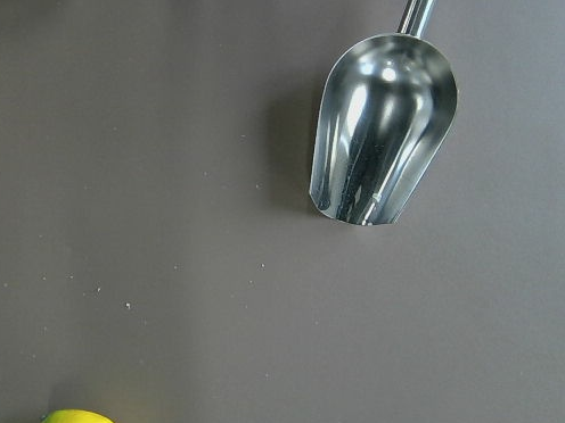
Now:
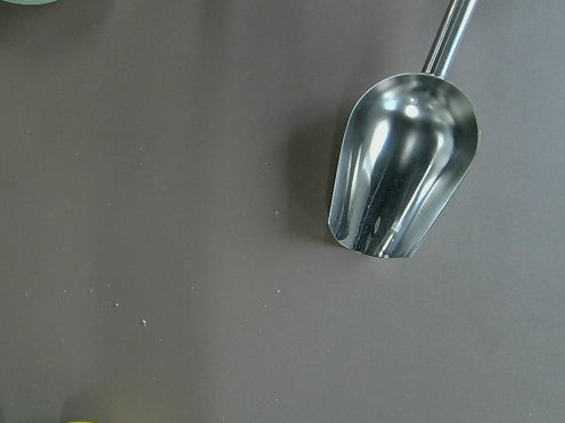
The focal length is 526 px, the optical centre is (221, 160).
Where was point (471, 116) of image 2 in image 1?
[448, 76]
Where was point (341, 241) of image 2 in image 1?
[323, 211]
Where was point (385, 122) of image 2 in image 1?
[363, 87]
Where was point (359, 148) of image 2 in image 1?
[337, 115]
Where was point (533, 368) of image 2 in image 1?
[522, 328]
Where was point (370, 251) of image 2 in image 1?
[353, 220]
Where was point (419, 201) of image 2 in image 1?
[400, 167]
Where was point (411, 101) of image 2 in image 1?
[388, 64]
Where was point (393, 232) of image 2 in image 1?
[375, 200]
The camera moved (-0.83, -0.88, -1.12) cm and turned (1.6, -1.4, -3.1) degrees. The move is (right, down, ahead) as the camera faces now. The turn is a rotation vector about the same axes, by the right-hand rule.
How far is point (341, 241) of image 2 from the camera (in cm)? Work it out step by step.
Match in image 1: (323, 211)
Lens distortion: small
Corrected for the turn = (323, 211) rotated by (-1.6, 1.4, 3.1) degrees = (333, 232)
Disparity in y = 232 - 241 = -9 px, too small to triangulate
Depth ~ 41.9 cm
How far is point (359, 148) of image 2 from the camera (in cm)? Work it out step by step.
Match in image 1: (337, 115)
Lens distortion: small
Corrected for the turn = (337, 115) rotated by (-1.6, 1.4, 3.1) degrees = (352, 136)
Disparity in y = 136 - 148 = -12 px
Pixels from centre = 136 - 160 = -24 px
Depth = (focal length * move down - pixels from centre * move ahead) / disparity = (526 * (-0.88) - (-24) * (-1.12)) / (-12) = (-462.88 - 26.88) / (-12) = -489.76 / (-12) = 40.8 cm
